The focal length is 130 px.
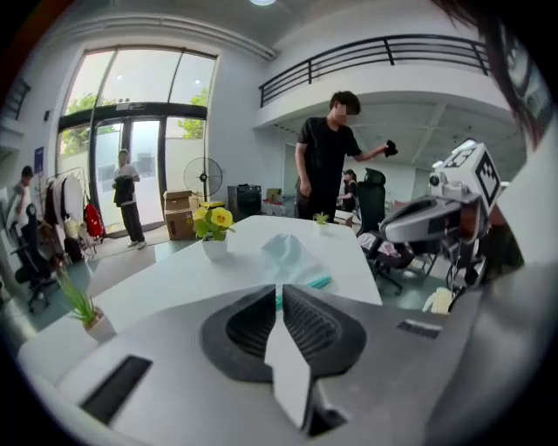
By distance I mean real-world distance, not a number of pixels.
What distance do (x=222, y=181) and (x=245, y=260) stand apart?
9.657 ft

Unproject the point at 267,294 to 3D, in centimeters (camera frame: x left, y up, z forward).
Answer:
(0.9, -5.4, 8.9)

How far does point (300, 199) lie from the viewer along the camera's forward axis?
3.955 feet

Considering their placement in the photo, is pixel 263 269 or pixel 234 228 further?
pixel 234 228

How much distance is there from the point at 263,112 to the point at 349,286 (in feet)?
12.050

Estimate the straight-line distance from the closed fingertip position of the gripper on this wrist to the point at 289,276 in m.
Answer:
0.177

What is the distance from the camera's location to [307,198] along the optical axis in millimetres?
1152

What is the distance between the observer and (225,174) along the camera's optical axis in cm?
283.4

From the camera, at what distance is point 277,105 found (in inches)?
90.23

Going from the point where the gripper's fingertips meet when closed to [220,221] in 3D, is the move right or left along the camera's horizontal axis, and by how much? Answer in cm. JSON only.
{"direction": "left", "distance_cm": 15.9}

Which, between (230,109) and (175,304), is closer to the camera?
(175,304)

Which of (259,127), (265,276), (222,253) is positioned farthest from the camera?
(259,127)

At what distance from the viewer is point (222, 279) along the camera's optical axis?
28.5cm

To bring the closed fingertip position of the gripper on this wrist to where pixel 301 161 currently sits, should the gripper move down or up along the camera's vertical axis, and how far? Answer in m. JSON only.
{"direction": "up", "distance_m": 0.546}

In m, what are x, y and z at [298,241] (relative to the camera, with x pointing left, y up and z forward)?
(-0.055, -0.059, 0.374)

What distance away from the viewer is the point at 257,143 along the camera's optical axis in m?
3.150

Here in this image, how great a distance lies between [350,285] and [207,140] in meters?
3.375

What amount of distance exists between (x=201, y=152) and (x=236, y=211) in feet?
5.614

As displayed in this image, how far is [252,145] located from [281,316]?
143.41 inches

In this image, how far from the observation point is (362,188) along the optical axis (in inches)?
44.54

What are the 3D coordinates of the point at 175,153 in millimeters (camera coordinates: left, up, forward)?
(2253, 1471, 2226)

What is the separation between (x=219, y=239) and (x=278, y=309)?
0.226m

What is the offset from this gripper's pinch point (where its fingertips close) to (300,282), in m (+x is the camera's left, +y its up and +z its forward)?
(-0.036, -0.076, 0.149)

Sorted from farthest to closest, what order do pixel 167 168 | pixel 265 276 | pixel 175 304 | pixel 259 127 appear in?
pixel 259 127, pixel 167 168, pixel 265 276, pixel 175 304

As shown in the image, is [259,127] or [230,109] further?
[259,127]

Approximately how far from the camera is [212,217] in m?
0.303

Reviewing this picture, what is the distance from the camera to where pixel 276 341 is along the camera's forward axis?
0.518 ft
